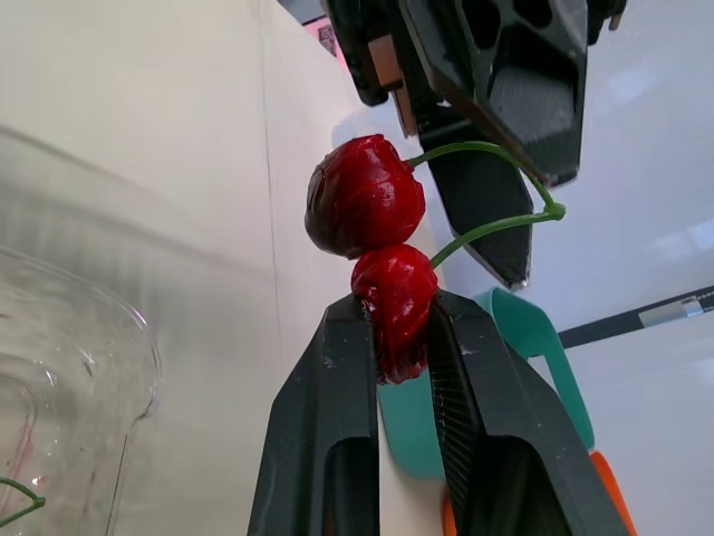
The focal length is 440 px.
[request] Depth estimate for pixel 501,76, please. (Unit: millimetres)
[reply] 75 mm, roughly.
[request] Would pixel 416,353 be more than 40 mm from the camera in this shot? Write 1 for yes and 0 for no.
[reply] 1
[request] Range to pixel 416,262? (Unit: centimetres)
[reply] I'd estimate 10 cm.
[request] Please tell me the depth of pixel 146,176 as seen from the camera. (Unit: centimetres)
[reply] I'd estimate 32 cm.
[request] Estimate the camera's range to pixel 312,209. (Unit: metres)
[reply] Maybe 0.10 m.
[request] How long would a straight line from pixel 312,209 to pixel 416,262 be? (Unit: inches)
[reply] It's about 1 in.
